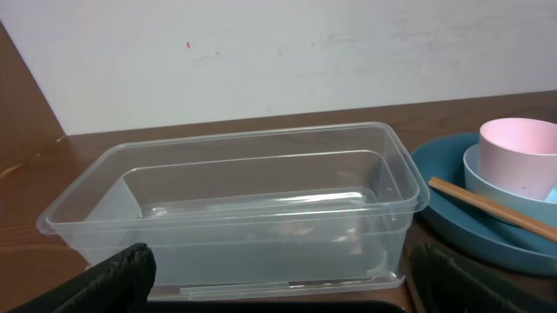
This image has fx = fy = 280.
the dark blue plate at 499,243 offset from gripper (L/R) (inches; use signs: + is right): +7.1
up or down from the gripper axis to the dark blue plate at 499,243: down
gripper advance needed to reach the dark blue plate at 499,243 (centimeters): 10.3
